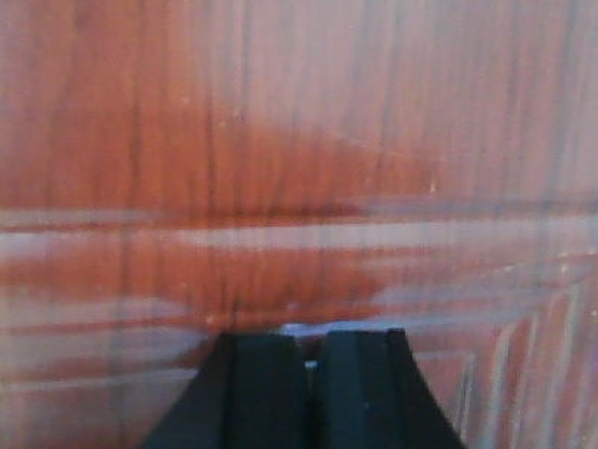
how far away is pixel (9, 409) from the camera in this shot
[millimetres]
Approximately 118 millimetres.
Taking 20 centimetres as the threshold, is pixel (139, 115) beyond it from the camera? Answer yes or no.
No
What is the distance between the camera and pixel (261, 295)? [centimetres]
Maybe 11.6 centimetres.
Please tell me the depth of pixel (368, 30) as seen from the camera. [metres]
Depth: 0.105 metres.
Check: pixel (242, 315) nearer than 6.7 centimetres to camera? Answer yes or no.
No
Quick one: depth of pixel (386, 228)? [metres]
I'd estimate 0.116 metres.
